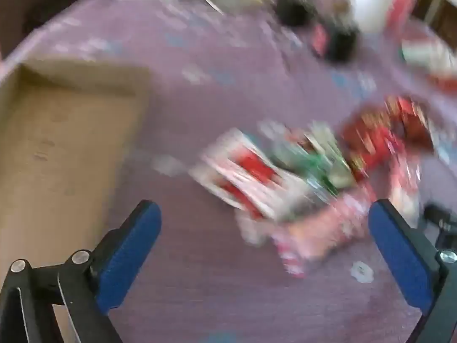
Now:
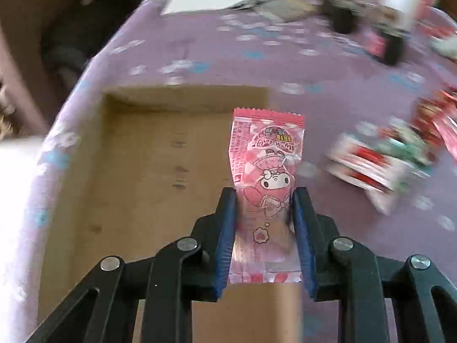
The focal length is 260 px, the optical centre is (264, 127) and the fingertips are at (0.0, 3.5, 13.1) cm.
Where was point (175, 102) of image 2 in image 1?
[73, 78]
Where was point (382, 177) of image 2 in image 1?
[261, 200]
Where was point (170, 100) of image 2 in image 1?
[70, 76]
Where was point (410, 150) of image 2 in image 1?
[321, 163]
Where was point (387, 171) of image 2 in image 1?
[271, 193]
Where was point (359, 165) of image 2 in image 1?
[235, 177]
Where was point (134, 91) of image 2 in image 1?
[42, 64]
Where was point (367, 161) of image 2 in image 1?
[248, 174]
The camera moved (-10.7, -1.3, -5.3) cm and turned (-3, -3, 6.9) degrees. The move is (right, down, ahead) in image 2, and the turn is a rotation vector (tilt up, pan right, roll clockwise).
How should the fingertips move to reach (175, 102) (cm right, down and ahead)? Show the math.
In image 1: (73, 78)
Lens distortion: too large to triangulate
Estimated depth ≈ 28.5 cm
Right of the camera ≈ -10.3 cm
Down from the camera ≈ -2.9 cm
Offset = (right, down, depth) - fingertips = (-10.3, -2.9, 28.5) - (0.0, 3.5, 13.1) = (-10.3, -6.4, 15.4) cm
Would the fingertips close on that exact spot? no
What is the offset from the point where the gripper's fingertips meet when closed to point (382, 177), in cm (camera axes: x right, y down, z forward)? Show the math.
In image 1: (261, 200)
Lens distortion: too large to triangulate
Estimated depth ≈ 23.6 cm
Right of the camera ≈ 11.8 cm
Down from the camera ≈ 4.9 cm
Offset = (right, down, depth) - fingertips = (11.8, 4.9, 23.6) - (0.0, 3.5, 13.1) = (11.8, 1.4, 10.5) cm
Would the fingertips close on that exact spot? no
